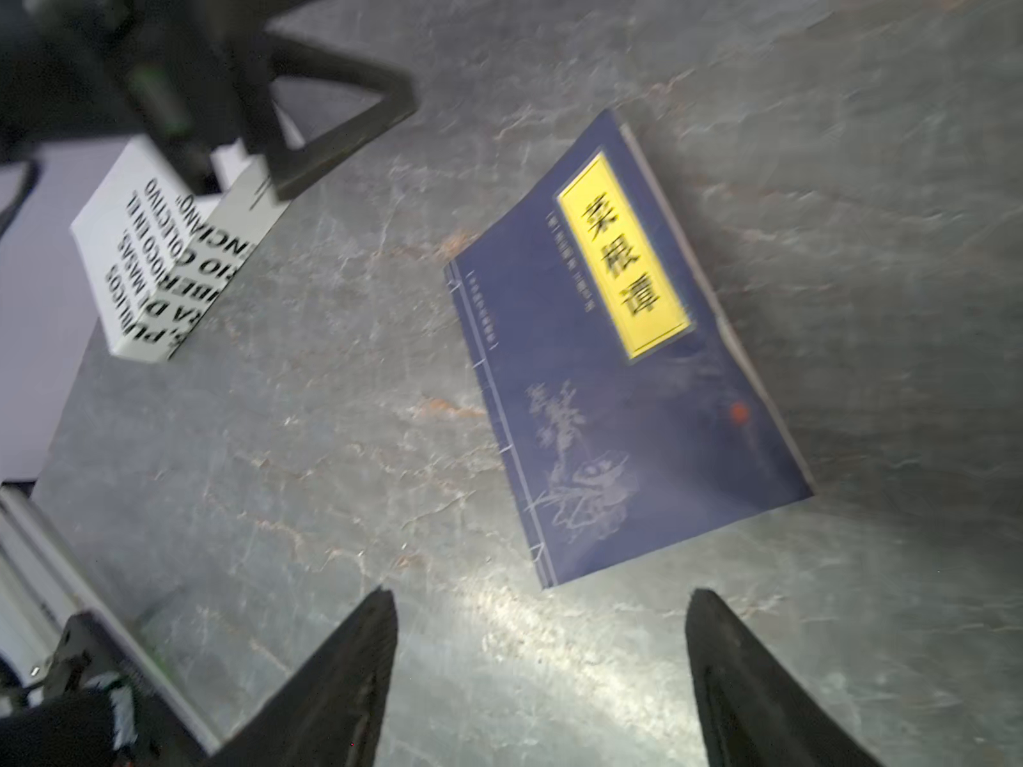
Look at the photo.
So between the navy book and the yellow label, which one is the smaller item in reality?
The yellow label
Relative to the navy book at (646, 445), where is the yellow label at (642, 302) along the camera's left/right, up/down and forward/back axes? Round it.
0 cm to the left, then 7 cm up, then 0 cm forward
